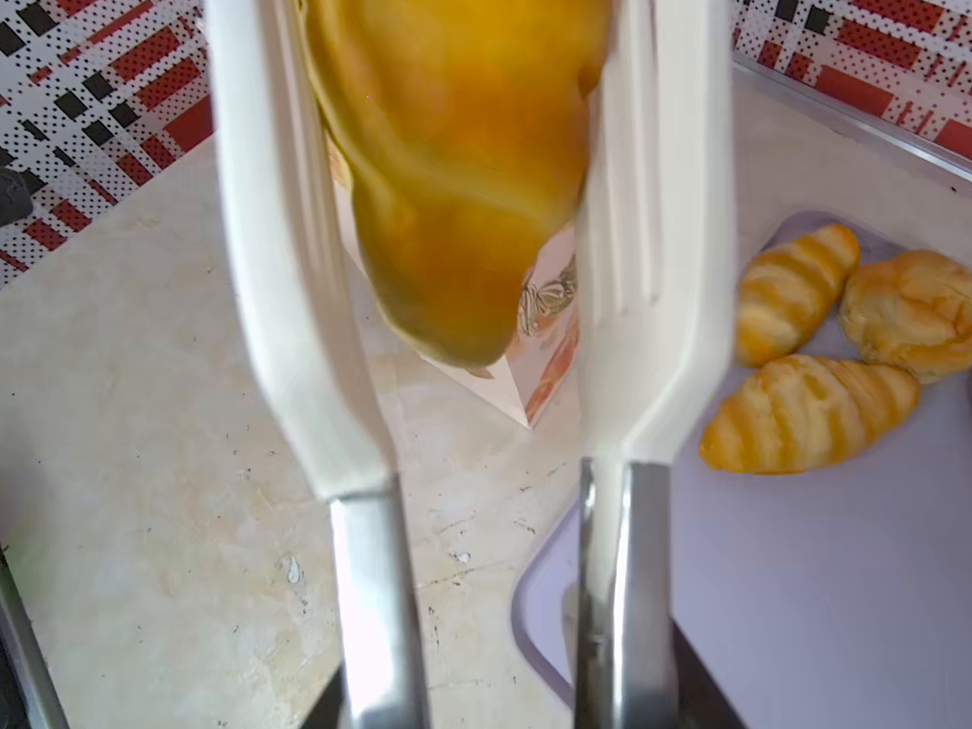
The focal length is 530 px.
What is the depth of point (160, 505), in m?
0.40
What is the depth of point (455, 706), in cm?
31.5
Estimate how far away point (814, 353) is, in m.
0.38
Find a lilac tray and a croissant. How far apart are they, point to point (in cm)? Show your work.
Lilac tray: at (907, 613), depth ~ 30.3 cm
Croissant: at (813, 406), depth ~ 31.8 cm
Difference across the image ~ 11.8 cm
Depth difference = 31.8 - 30.3 = 1.5 cm
Distance = sqrt(difference across the image**2 + depth difference**2) = sqrt(11.8**2 + 1.5**2) = 11.9 cm
